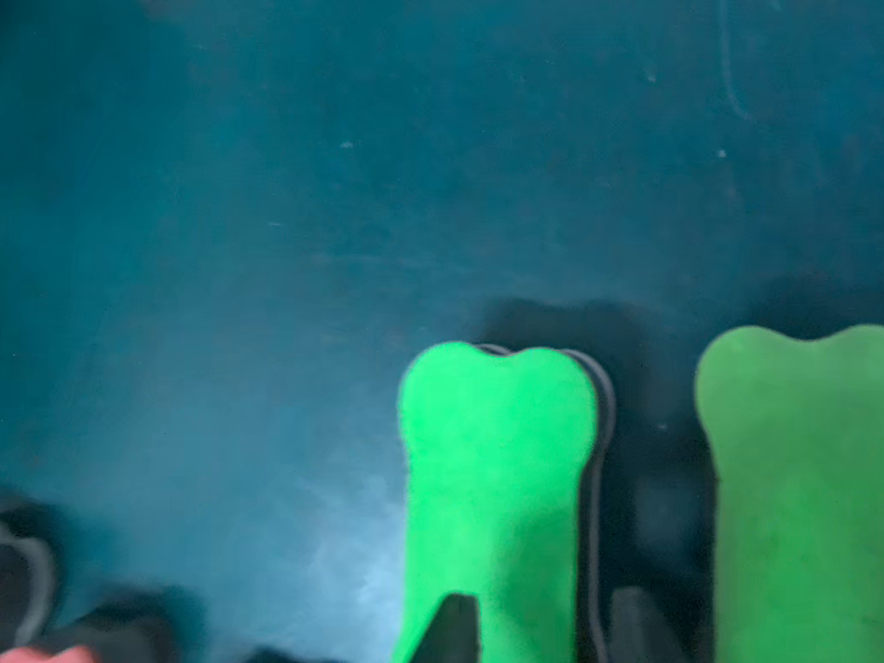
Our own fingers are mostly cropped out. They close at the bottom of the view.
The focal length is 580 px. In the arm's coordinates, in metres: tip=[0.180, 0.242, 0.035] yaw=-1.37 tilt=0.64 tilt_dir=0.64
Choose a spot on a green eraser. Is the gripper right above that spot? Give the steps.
Green eraser: at (491, 481)
Going straight down, the gripper lands at: (551, 642)
Offset right in the image ≈ -0.010 m
Offset up in the image ≈ 0.025 m
Image right, in the arm's axes = (cos(yaw), sin(yaw)) = (cos(-1.37), sin(-1.37)) = (0.199, -0.980)
Image up, in the arm's axes = (-sin(yaw), cos(yaw)) = (0.980, 0.199)
Move = offset right · image right + offset up · image up = -0.010 · (0.199, -0.980) + 0.025 · (0.980, 0.199) = (0.023, 0.015) m
Target = tip + move = (0.180, 0.242) + (0.023, 0.015) = (0.203, 0.257) m
Length of the move = √(0.023² + 0.015²) = 0.027 m
Lined up (within 0.02 m)? 0.027 ≥ 0.02, so no
